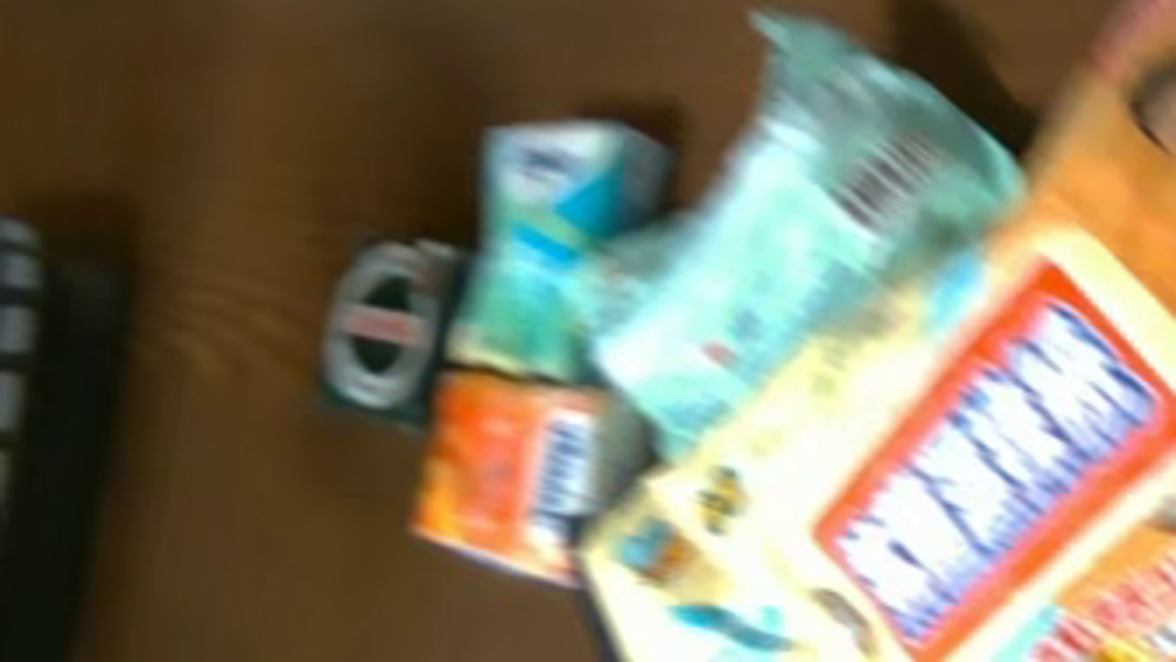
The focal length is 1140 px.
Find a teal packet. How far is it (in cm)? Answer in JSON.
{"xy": [869, 183], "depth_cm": 24.6}
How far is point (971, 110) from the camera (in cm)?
27.8
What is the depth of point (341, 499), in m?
0.427
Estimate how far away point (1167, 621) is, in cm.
19.5
